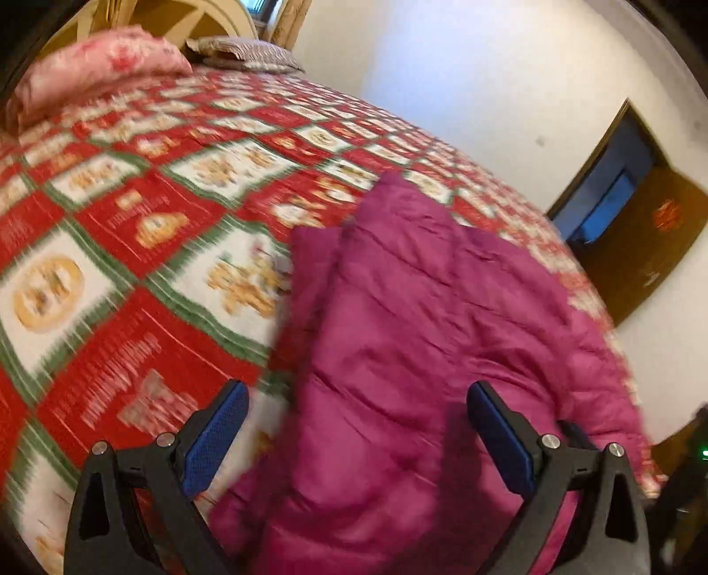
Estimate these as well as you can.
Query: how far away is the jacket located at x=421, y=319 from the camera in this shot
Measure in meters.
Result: 0.13 meters
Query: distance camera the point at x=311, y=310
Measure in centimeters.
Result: 12 centimeters
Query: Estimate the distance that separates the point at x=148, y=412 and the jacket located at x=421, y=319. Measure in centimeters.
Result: 13 centimeters
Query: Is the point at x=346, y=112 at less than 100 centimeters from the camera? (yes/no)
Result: Yes
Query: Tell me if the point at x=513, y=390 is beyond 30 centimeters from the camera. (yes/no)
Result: No
